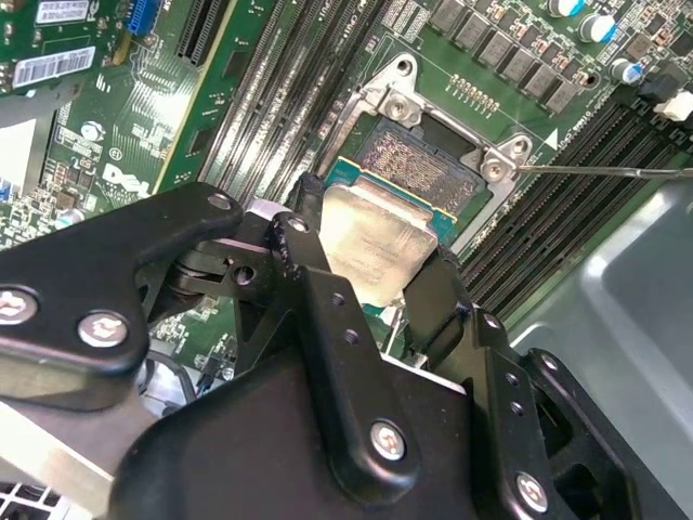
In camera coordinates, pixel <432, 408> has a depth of 0.083 meters.
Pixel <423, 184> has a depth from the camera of 0.176 meters.
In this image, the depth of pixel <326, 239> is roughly 0.145 meters.
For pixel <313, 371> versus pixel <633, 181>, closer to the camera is pixel <313, 371>.
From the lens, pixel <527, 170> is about 0.162 meters away.
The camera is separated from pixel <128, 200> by 0.186 meters.
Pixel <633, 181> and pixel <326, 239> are 0.130 meters apart.
